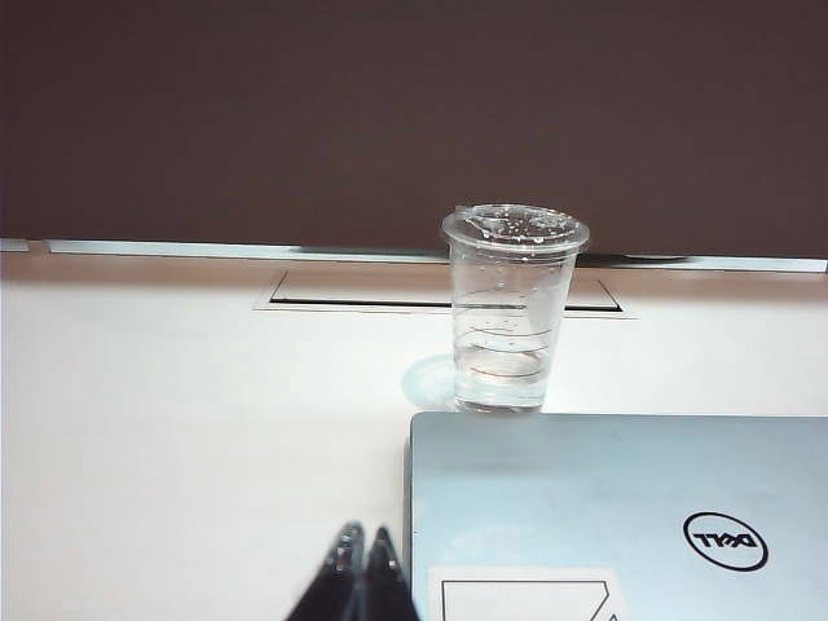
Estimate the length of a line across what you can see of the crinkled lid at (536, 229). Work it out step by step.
Physical size ≈ 9.2 cm
Endpoints: (442, 224), (588, 233)
Size in the image = √((588 - 442)² + (233 - 224)²) = 146 px
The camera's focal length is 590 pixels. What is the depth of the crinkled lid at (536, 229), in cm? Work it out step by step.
Depth = focal length · physical size / size in the image = 590 · 9.2 / 146 = 37.2 cm
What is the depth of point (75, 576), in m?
0.295
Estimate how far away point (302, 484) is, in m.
0.362
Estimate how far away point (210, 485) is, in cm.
35.9
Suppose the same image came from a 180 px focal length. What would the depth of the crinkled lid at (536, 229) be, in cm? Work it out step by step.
Depth = focal length · physical size / size in the image = 180 · 9.2 / 146 = 11.3 cm
